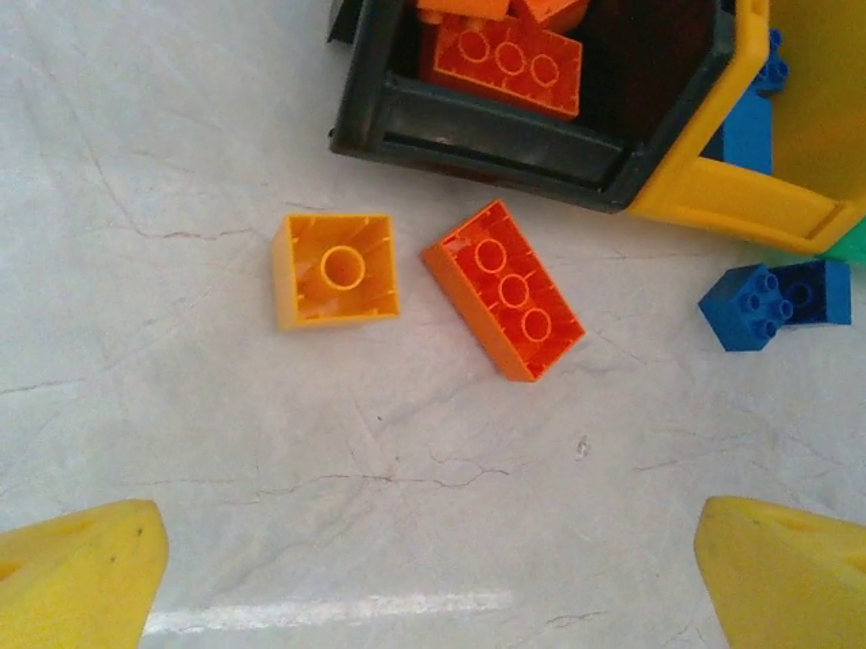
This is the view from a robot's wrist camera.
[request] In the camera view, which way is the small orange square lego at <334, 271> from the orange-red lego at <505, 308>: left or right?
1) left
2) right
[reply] 1) left
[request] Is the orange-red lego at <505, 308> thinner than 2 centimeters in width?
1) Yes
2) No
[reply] 2) No
